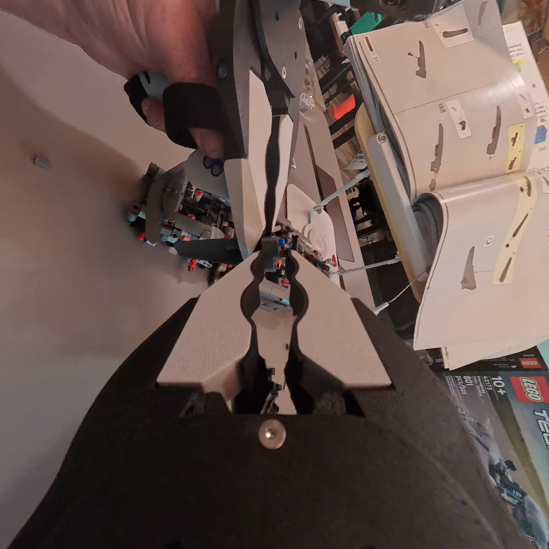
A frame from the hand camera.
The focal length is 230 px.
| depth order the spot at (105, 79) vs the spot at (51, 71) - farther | the spot at (105, 79) |
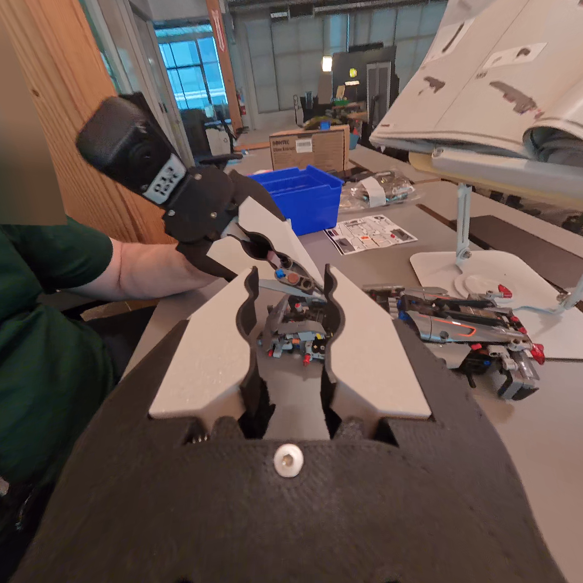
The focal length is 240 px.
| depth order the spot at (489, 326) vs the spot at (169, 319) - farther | the spot at (169, 319) |
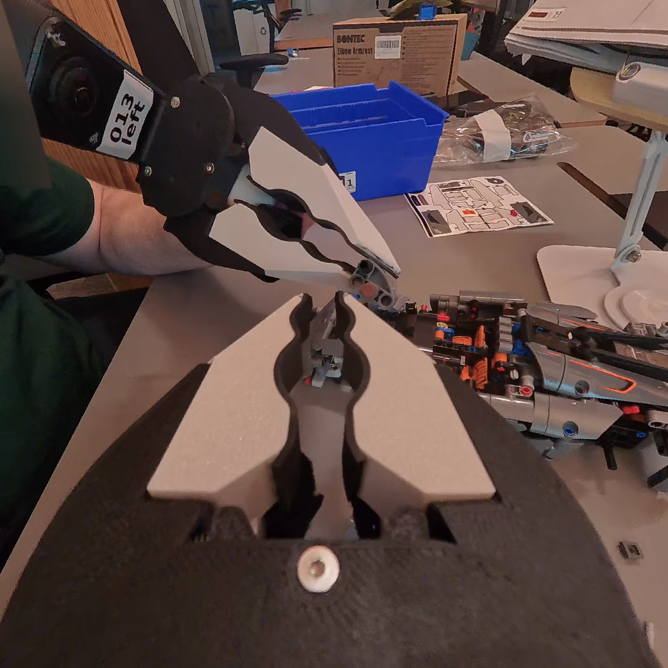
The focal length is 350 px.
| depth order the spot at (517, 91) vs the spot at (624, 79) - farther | the spot at (517, 91) |
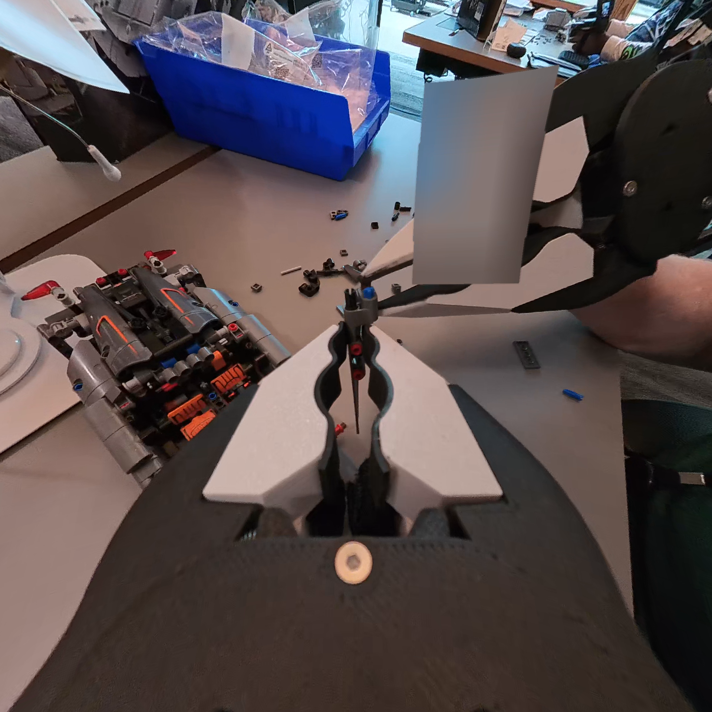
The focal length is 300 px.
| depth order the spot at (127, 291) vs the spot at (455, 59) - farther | the spot at (455, 59) |
